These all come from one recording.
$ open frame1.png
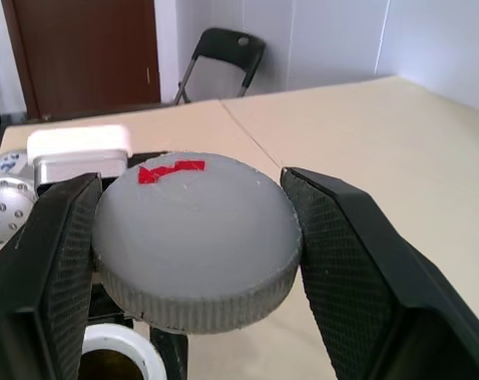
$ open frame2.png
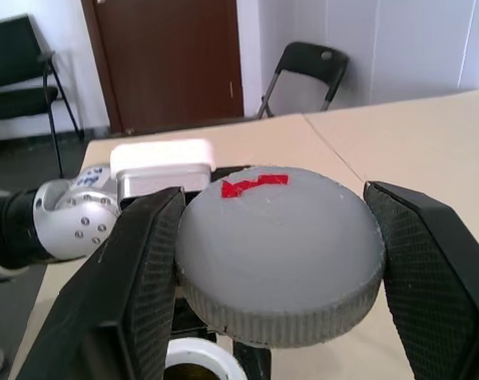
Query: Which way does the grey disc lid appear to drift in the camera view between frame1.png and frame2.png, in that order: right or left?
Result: right
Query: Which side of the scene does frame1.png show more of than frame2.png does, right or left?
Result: right
